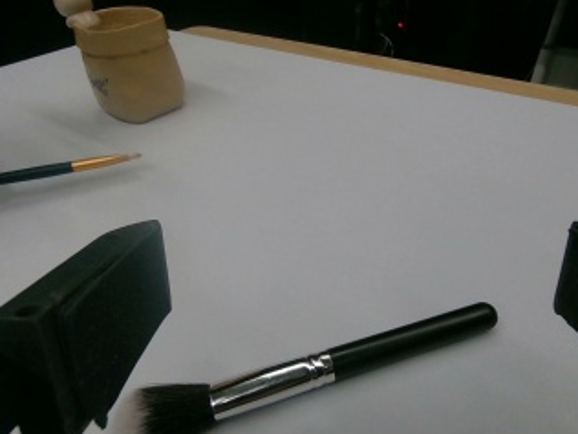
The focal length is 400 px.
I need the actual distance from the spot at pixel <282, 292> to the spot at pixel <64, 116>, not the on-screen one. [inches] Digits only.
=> 11.9
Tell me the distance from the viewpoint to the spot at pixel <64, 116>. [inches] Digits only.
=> 14.9
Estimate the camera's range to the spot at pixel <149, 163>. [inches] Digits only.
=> 11.7
